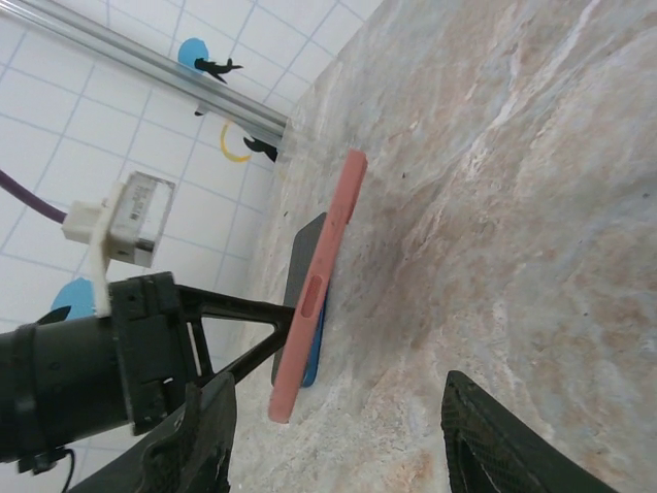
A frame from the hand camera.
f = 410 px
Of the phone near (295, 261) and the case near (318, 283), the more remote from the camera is the phone.
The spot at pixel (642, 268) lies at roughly thirteen centimetres from the camera.
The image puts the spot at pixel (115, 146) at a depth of fifty-eight centimetres.
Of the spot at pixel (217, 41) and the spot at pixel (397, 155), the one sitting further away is the spot at pixel (217, 41).
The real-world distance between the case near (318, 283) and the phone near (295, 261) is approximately nineteen centimetres.
